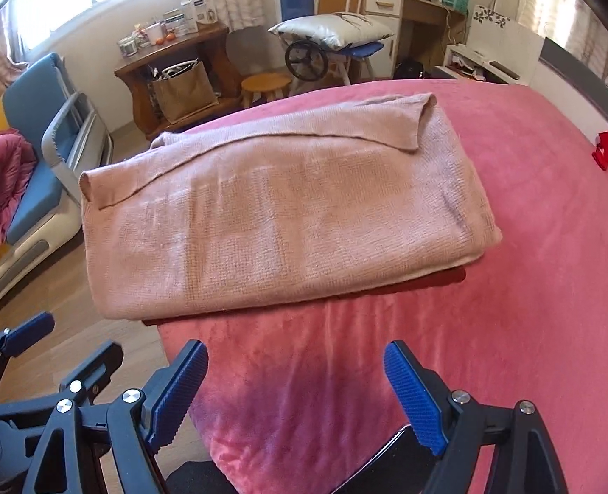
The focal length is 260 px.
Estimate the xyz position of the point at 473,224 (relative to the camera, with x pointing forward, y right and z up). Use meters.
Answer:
(0.226, 0.169, 0.027)

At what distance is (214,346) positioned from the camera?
253 mm

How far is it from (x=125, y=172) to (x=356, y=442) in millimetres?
398

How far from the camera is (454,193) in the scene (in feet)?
0.76

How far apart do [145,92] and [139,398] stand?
4.319ft

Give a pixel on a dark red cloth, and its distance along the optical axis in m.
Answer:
(432, 279), 0.275 m

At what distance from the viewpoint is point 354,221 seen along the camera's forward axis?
248mm

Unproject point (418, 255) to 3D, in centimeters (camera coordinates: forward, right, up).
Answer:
(23.0, 10.7, -0.6)

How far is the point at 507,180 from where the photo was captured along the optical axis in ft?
1.20

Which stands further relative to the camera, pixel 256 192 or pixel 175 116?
pixel 175 116

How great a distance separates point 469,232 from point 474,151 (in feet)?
0.95

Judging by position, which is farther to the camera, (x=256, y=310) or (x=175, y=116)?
(x=175, y=116)

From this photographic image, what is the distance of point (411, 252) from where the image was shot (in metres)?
0.23

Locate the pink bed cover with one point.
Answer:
(534, 270)

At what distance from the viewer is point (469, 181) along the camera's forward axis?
22.8 centimetres

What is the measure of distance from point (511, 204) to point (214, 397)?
500mm

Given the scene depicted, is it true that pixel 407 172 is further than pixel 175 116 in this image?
No

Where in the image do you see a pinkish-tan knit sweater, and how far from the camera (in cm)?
(275, 215), 23.7 cm

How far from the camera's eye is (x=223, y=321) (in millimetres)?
267

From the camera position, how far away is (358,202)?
252 millimetres
